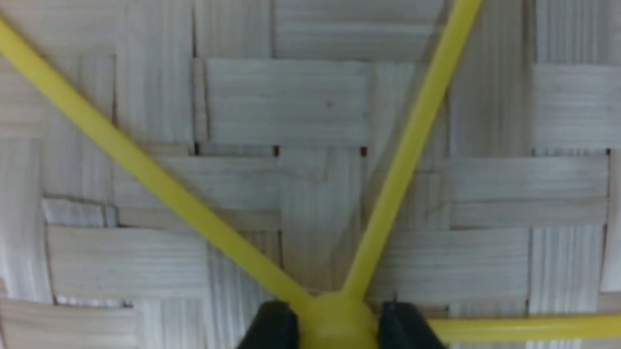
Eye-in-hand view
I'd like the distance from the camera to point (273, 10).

12.0 cm

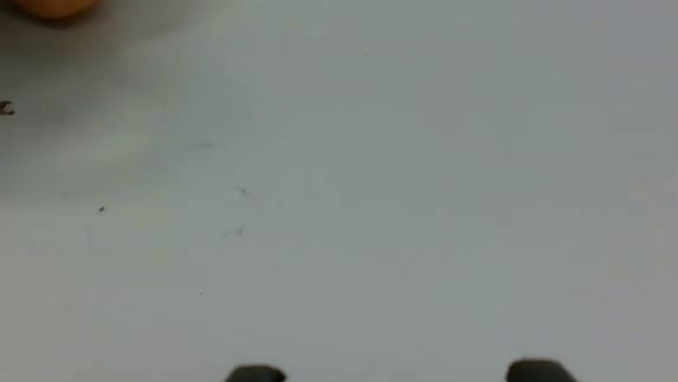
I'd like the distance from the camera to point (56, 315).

33.9 cm

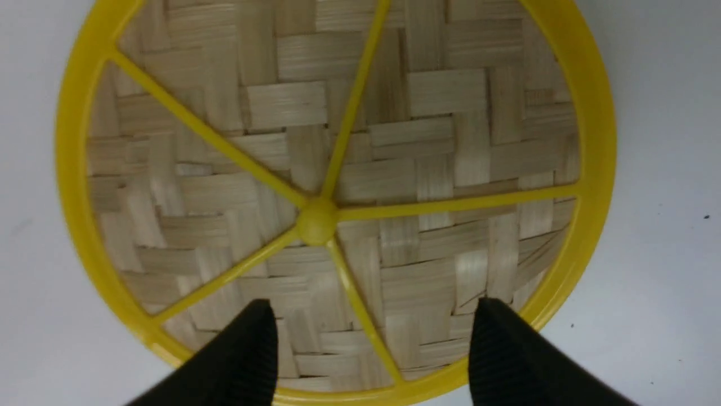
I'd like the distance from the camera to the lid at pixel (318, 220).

18.2 cm

